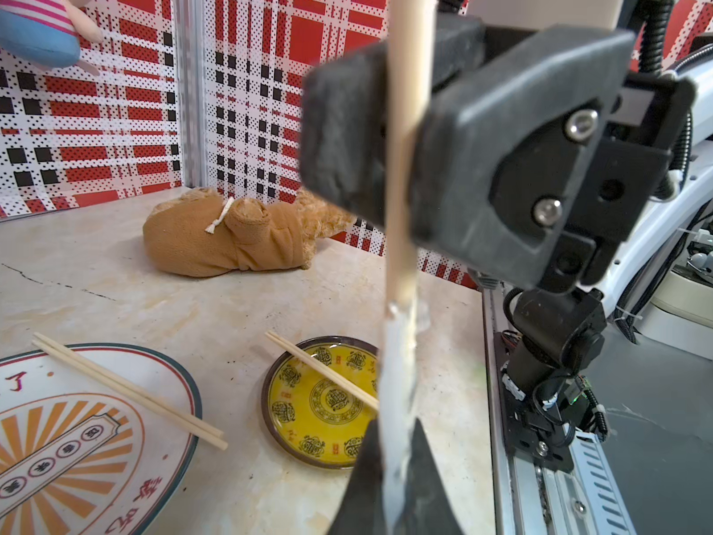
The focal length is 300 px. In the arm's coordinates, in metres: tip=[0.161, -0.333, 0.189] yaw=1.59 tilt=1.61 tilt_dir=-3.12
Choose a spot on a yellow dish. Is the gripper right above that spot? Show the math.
Yellow dish: at (312, 430)
Where the gripper would land: below the picture
Error right in the picture ≈ -0.035 m
Error up in the picture ≈ 0.129 m
Picture right, in the arm's axes = (cos(yaw), sin(yaw)) = (cos(1.59), sin(1.59)) = (-0.019, 1.000)
Picture up, in the arm's axes = (-sin(yaw), cos(yaw)) = (-1.000, -0.019)
Move = error right × picture right + error up × picture up = -0.035 × (-0.019, 1.000) + 0.129 × (-1.000, -0.019) = (-0.128, -0.037) m
New position = tip + move = (0.161, -0.333) + (-0.128, -0.037) = (0.033, -0.370) m
Length of the move = √((-0.128)² + (-0.037)²) = 0.133 m
Lined up (within 0.02 m)? 0.133 ≥ 0.02, so no
